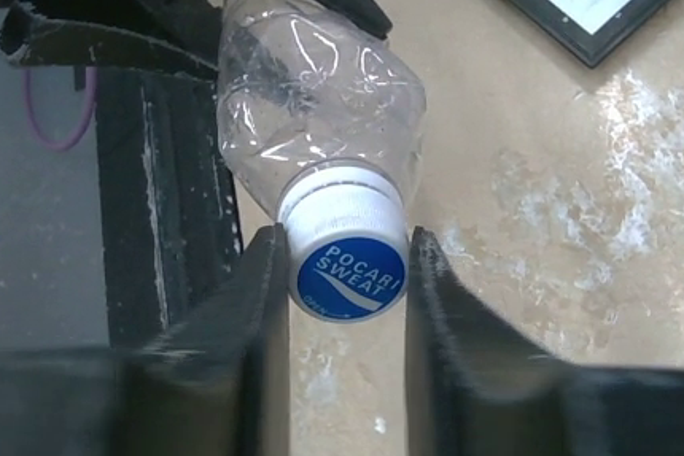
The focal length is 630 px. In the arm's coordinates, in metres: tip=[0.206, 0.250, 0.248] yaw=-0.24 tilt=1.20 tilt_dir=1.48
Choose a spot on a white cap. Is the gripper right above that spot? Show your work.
White cap: at (342, 213)
Where the gripper would land: (351, 243)
Offset right in the image ≈ 0.003 m
Offset up in the image ≈ 0.004 m
Image right, in the arm's axes = (cos(yaw), sin(yaw)) = (cos(-0.24), sin(-0.24)) = (0.971, -0.238)
Image up, in the arm's axes = (-sin(yaw), cos(yaw)) = (0.238, 0.971)
Move = offset right × image right + offset up × image up = 0.003 × (0.971, -0.238) + 0.004 × (0.238, 0.971) = (0.004, 0.003) m
Target = tip + move = (0.206, 0.250) + (0.004, 0.003) = (0.210, 0.253) m
Distance to move = √(0.004² + 0.003²) = 0.005 m
Lined up (within 0.02 m)? 0.005 < 0.02, so yes
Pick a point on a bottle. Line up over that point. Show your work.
Bottle: at (322, 110)
Where the gripper would land: (351, 243)
Offset right in the image ≈ -0.013 m
Offset up in the image ≈ 0.039 m
Image right, in the arm's axes = (cos(yaw), sin(yaw)) = (cos(-0.24), sin(-0.24)) = (0.971, -0.238)
Image up, in the arm's axes = (-sin(yaw), cos(yaw)) = (0.238, 0.971)
Move = offset right × image right + offset up × image up = -0.013 × (0.971, -0.238) + 0.039 × (0.238, 0.971) = (-0.003, 0.041) m
Target = tip + move = (0.206, 0.250) + (-0.003, 0.041) = (0.203, 0.291) m
Distance to move = √((-0.003)² + 0.041²) = 0.041 m
Lined up before moving (within 0.02 m)? 0.041 ≥ 0.02, so no
